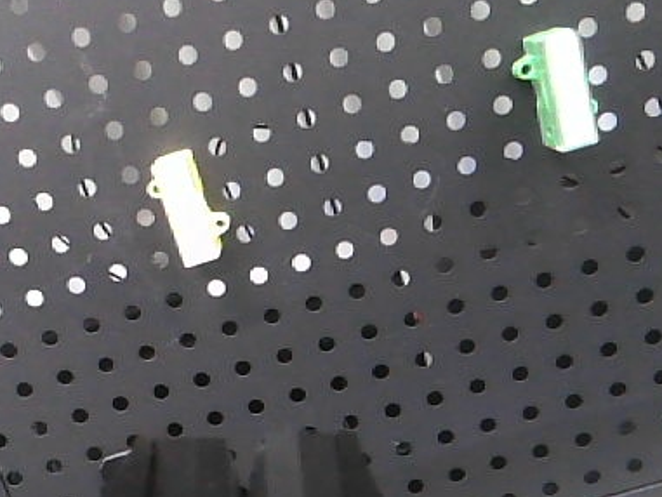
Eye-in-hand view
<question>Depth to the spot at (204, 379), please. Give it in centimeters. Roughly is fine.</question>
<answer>30</answer>
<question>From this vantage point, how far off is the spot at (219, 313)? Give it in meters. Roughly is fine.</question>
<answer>0.29</answer>
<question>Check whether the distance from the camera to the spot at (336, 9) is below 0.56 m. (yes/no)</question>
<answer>Yes.</answer>
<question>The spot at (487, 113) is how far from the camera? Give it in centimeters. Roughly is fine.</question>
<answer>29</answer>
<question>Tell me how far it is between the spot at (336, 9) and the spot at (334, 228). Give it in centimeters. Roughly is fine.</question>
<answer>7</answer>
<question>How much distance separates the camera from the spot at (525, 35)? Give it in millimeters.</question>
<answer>287</answer>
